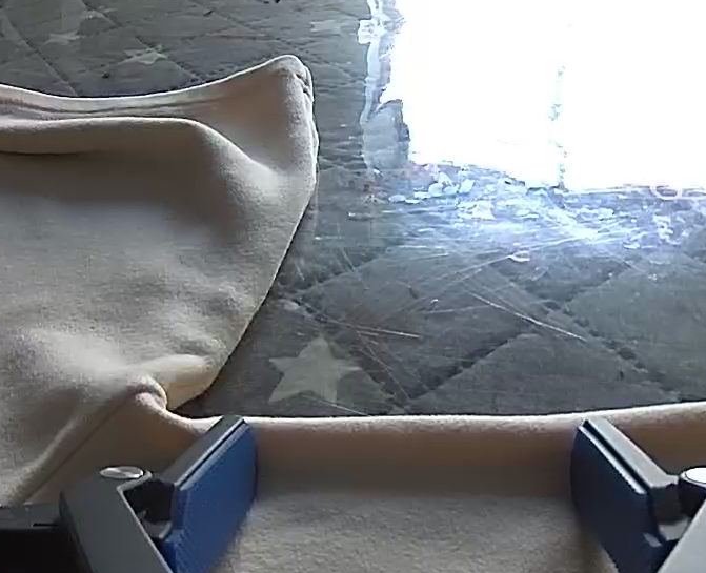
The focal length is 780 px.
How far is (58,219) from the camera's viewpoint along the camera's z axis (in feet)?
0.819

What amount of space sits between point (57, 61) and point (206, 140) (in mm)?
188

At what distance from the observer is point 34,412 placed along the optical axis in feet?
0.582

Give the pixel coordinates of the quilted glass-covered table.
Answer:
(571, 197)

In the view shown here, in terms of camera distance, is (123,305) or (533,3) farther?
(533,3)

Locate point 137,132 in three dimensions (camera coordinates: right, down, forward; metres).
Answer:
(-0.076, -0.053, 0.263)

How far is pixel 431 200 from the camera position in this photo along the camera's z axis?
26.2 centimetres

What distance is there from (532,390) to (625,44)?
0.267 meters

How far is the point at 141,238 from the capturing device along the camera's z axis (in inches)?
9.37

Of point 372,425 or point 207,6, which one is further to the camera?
point 207,6

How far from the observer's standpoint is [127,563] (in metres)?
0.077

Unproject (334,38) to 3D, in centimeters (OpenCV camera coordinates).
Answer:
(-1.1, -12.8, 39.0)

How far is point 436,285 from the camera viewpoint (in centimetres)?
22.4

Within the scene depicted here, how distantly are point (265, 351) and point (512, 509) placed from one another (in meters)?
0.078

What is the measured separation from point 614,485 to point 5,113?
0.909ft

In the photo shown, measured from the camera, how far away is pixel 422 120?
0.310 meters

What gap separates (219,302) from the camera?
0.205 meters

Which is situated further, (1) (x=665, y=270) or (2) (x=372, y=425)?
(1) (x=665, y=270)
